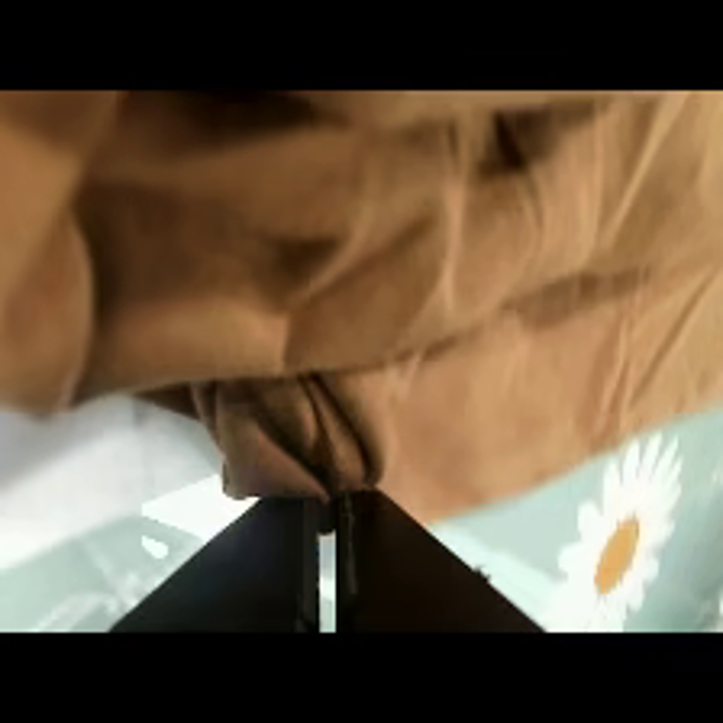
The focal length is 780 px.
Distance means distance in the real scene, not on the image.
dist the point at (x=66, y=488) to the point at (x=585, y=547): 25.1 cm
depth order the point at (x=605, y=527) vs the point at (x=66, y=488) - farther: the point at (x=605, y=527)
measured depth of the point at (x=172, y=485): 17.6 cm
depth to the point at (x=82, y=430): 15.6 cm
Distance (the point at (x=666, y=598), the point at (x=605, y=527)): 11.9 cm
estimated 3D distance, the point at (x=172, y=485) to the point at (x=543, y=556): 19.0 cm
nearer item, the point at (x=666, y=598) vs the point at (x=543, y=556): the point at (x=543, y=556)
